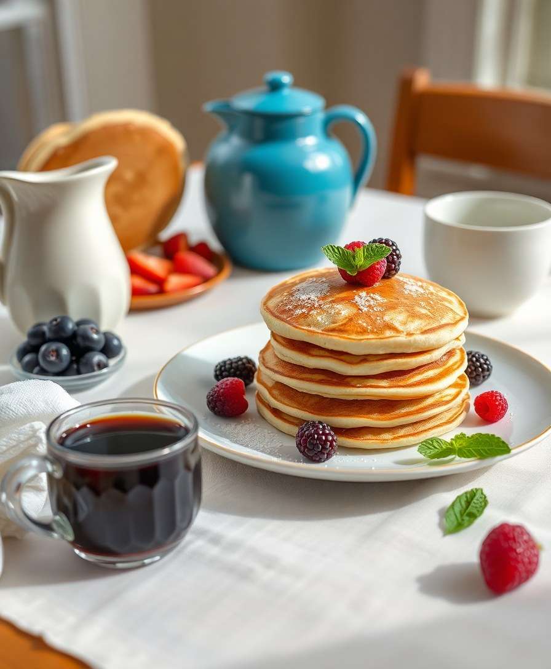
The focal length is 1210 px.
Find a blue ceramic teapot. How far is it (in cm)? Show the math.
Pixel: (282, 174)
Opposite edges: (267, 268), (291, 75)
Span in pixels = sqrt((291 - 267)^2 + (268 - 75)^2) = 194 px
True span ≈ 15.4 cm
Distance = focal length * true span / span in pixels = 1210 * 15.4 / 194 = 96.1 cm
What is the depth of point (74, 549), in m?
0.634
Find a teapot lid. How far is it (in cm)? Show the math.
Pixel: (278, 97)
Opposite edges: (232, 98), (324, 99)
Span in pixels = sqrt((324 - 232)^2 + (99 - 98)^2) = 92 px
True span ≈ 7.3 cm
Distance = focal length * true span / span in pixels = 1210 * 7.3 / 92 = 96.0 cm
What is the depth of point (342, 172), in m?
0.970
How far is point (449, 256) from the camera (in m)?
0.882
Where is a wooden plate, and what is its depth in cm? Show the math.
Pixel: (184, 294)
Opposite edges: (130, 310), (230, 267)
Span in pixels = sqrt((230 - 130)^2 + (310 - 267)^2) = 109 px
True span ≈ 8.3 cm
Distance = focal length * true span / span in pixels = 1210 * 8.3 / 109 = 92.1 cm
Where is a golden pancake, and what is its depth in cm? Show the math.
Pixel: (372, 433)
Opposite edges: (260, 415), (460, 423)
Span in pixels = sqrt((460 - 260)^2 + (423 - 415)^2) = 200 px
True span ≈ 11.7 cm
Distance = focal length * true span / span in pixels = 1210 * 11.7 / 200 = 70.8 cm
